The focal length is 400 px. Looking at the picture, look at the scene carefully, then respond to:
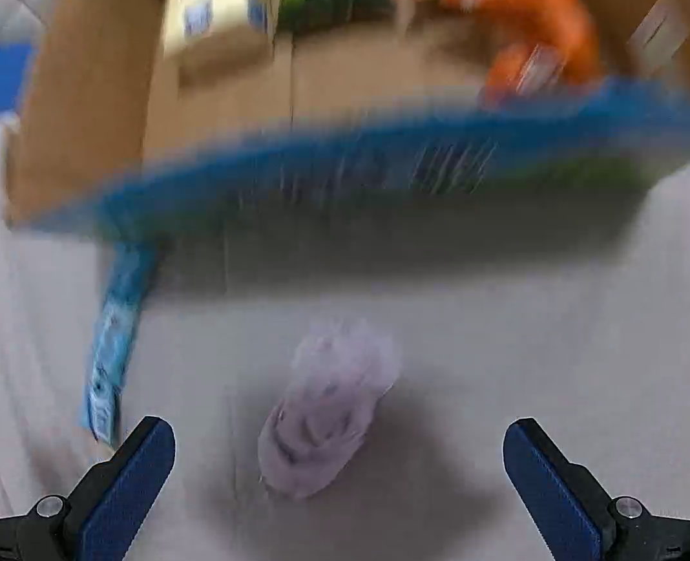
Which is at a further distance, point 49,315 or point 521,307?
point 49,315

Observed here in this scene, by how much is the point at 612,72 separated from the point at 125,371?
1.133 feet

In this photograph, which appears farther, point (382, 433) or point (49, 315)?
point (49, 315)

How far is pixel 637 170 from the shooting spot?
13.1cm

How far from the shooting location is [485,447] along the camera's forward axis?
0.544ft

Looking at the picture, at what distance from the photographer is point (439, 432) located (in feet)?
0.56

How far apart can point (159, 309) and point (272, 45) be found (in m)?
0.17

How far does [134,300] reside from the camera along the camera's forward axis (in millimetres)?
213

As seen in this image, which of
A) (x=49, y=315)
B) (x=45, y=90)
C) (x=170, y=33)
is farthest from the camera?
(x=49, y=315)

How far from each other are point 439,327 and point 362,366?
4.0 cm

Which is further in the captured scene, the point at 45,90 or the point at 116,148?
the point at 116,148

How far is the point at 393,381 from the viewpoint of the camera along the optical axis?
0.584 ft

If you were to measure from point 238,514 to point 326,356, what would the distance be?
111 mm

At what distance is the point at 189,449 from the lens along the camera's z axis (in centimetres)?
20.2

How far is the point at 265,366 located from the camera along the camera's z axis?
193 mm

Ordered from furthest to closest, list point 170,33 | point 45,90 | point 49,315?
point 49,315
point 170,33
point 45,90

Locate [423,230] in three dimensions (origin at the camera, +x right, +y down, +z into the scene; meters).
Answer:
(0.036, -0.023, 0.178)

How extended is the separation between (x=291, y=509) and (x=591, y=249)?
0.20m

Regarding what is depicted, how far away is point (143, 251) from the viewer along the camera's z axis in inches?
8.26

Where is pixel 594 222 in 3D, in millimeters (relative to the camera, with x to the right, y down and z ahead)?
(117, -29, 159)

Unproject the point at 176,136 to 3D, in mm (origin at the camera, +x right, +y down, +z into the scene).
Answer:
(-99, -86, 208)

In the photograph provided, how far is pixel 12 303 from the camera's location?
0.26 meters

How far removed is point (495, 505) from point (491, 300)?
0.10 metres
